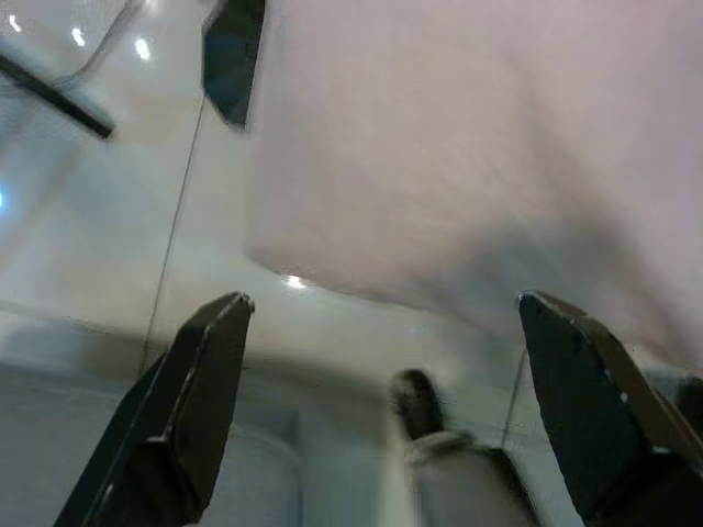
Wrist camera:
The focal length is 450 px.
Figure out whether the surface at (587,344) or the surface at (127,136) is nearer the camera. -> The surface at (587,344).
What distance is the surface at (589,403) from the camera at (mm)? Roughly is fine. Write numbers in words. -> Eighty-one millimetres.
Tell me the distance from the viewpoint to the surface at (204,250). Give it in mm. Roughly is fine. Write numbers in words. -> Seven hundred seventy-nine millimetres.
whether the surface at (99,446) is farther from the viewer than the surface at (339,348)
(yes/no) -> No.
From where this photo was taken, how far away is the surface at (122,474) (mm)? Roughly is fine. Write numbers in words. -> Sixty-three millimetres.
